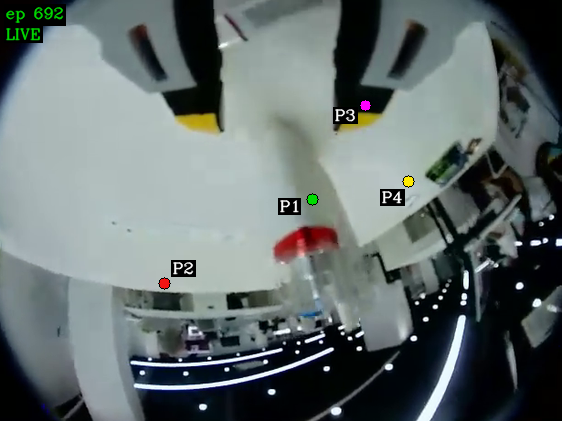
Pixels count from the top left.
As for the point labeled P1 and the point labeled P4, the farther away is the point labeled P4.
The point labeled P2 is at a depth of 56.1 centimetres.
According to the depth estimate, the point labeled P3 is 7.0 centimetres from the camera.
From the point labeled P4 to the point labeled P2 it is 78.9 centimetres.
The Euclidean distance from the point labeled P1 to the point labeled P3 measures 7.1 centimetres.
